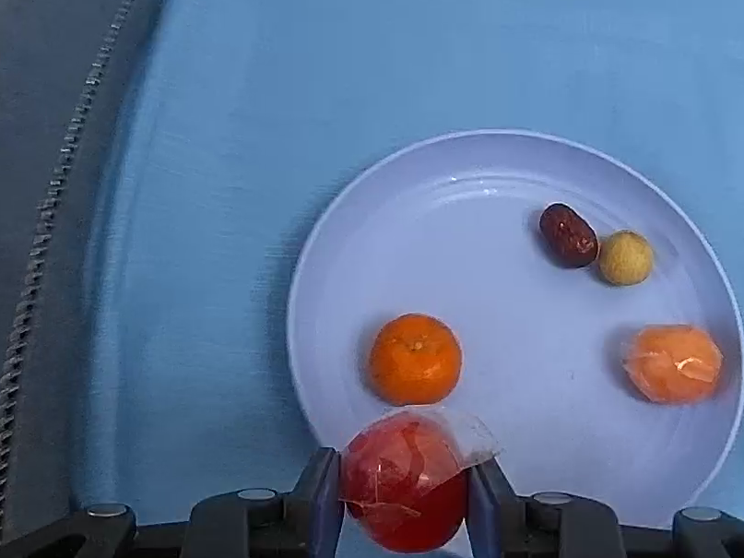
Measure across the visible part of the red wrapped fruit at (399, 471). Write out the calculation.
Actual size ~ 2.9 cm
Edge pixels: (371, 424), (445, 545)
Size in the image = sqrt((445 - 371)**2 + (545 - 424)**2) = 142 px
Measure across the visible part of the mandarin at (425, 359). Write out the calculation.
Actual size ~ 3.8 cm
Edge pixels: (365, 361), (461, 358)
Size in the image = sqrt((461 - 365)**2 + (361 - 358)**2) = 96 px
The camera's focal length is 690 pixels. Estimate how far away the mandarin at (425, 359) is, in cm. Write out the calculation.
Distance from the camera = focal length * actual size / size in the image = 690 * 3.8 / 96 = 27.3 cm
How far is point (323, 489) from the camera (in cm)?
11.5
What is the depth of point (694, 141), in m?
0.357
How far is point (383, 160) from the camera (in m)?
0.302
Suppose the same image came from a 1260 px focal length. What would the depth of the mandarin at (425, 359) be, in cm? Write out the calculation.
Distance from the camera = focal length * actual size / size in the image = 1260 * 3.8 / 96 = 49.9 cm
